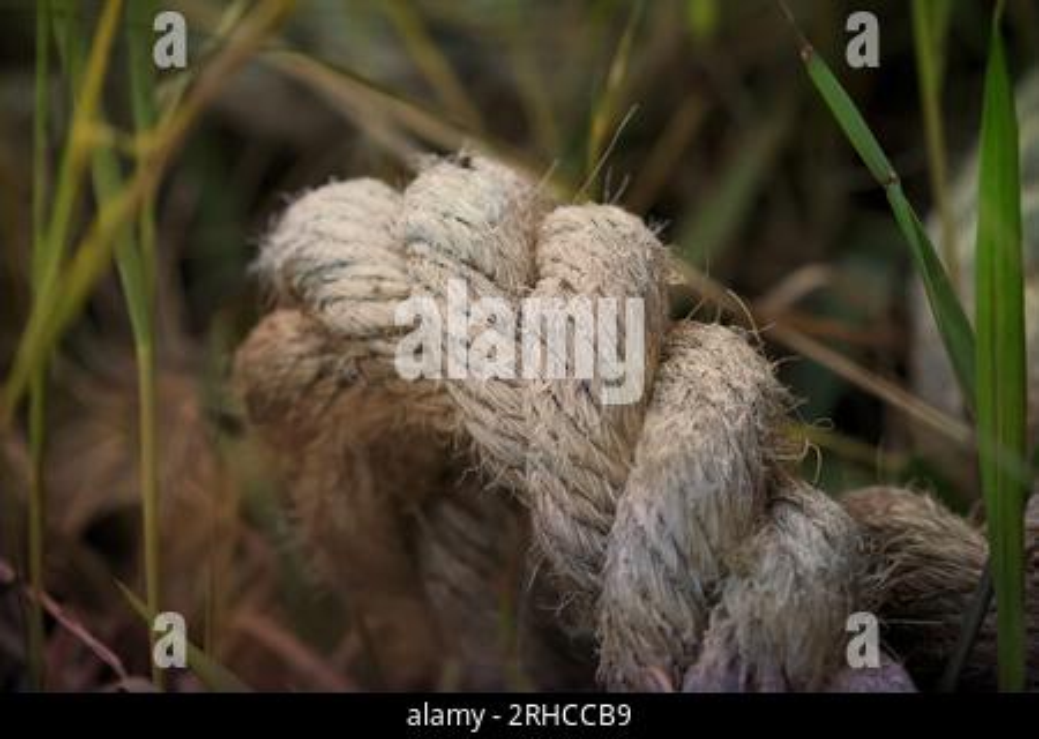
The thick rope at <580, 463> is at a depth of 37 centimeters.
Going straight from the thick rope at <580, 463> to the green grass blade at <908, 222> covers 7 centimeters.
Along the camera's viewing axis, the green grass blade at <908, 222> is 38 centimeters out.
